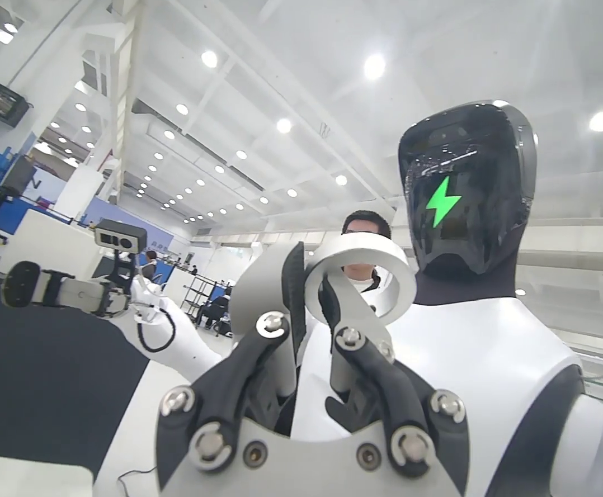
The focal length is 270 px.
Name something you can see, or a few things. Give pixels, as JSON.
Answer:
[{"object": "metal ring", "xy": [396, 299]}]

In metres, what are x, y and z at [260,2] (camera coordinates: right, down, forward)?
(-0.641, -3.863, 4.275)

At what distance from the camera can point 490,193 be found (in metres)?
0.31

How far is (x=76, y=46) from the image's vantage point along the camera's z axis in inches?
190.60

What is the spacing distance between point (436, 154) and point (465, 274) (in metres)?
0.16

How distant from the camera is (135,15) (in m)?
5.02

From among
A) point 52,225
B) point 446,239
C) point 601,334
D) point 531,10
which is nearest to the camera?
point 446,239

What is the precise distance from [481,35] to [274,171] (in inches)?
213.47

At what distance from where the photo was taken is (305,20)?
4.29 meters

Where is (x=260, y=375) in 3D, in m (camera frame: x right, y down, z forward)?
(-0.012, 0.038, 0.077)

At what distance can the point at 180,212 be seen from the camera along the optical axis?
885.3 cm

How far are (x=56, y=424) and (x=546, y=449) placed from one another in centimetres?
139.7

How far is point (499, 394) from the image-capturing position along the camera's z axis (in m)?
0.20

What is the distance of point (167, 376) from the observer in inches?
115.90

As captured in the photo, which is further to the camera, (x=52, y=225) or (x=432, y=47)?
(x=432, y=47)

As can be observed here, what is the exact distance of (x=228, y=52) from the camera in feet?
16.88

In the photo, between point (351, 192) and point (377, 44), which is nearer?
point (377, 44)

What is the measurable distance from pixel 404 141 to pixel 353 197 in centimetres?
760.0
